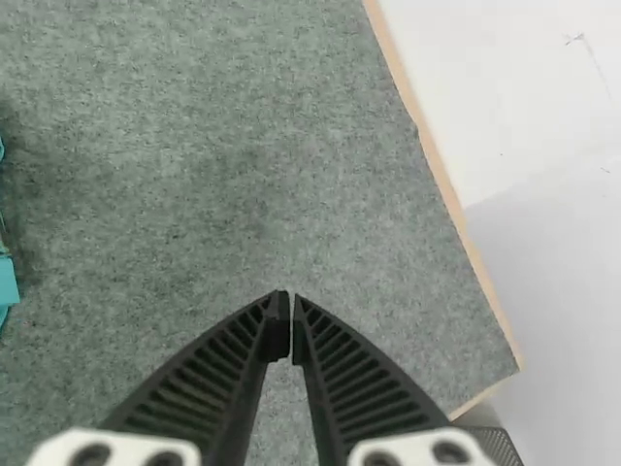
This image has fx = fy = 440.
Which is the more faraway one, pixel (134, 179) or pixel (262, 136)?

Pixel (262, 136)

Checking: how far is pixel (115, 171) from my camera right now?

About 342 millimetres

Tell me the distance from the viewpoint to pixel (315, 195).

About 425 millimetres

